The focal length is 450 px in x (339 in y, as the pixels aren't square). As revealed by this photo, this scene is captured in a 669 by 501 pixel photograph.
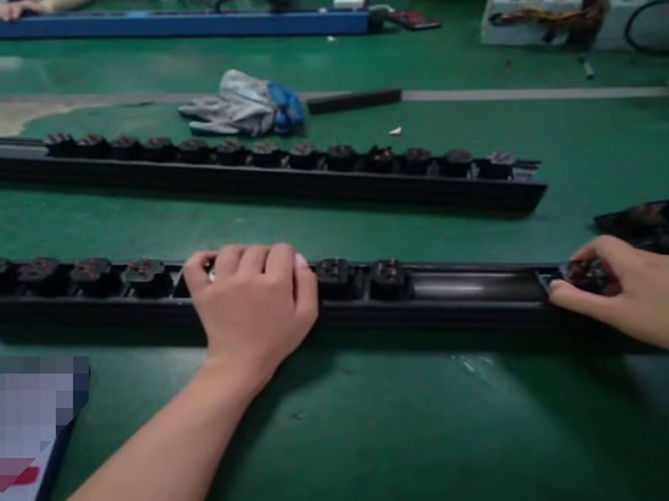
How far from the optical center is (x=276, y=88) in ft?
2.38

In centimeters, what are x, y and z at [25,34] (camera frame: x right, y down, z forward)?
(-66.6, -60.7, 102.5)

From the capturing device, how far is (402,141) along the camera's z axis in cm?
66.0

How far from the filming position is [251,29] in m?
1.03

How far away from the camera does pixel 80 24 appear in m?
1.02

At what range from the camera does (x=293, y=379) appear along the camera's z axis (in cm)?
32.4

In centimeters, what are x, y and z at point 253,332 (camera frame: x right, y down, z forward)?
(-5.6, 7.6, 29.9)

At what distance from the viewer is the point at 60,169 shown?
0.58 m

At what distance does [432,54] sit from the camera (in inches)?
37.14

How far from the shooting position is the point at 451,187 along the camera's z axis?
52.0 cm

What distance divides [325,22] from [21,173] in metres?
0.77

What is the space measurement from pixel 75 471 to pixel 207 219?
0.34 metres

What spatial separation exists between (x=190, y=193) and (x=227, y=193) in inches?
1.75

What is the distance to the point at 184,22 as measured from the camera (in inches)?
40.03

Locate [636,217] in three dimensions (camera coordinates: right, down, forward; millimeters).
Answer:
(287, -39, 450)
